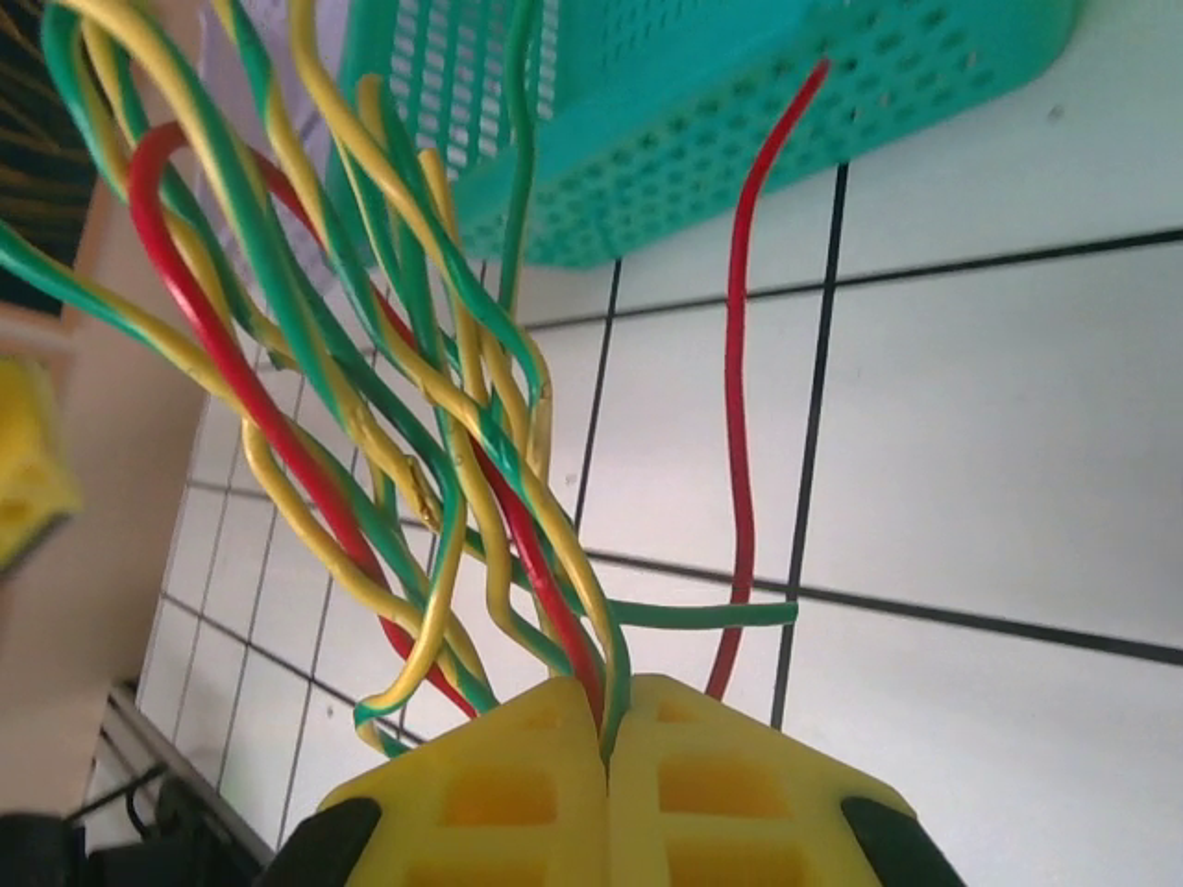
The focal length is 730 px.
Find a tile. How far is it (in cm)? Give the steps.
Location: (1000, 461)
Edges: (993, 270), (993, 614)
Apparent size = 614 − 270 = 344 px
True size ≈ 9.5 cm
Depth = focal length × true size ÷ apparent size = 730 × 9.5 ÷ 344 = 20.2 cm
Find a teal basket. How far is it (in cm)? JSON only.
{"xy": [658, 97], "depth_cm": 16.0}
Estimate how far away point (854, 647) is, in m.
0.210
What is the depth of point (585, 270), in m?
0.321
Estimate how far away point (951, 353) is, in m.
0.208
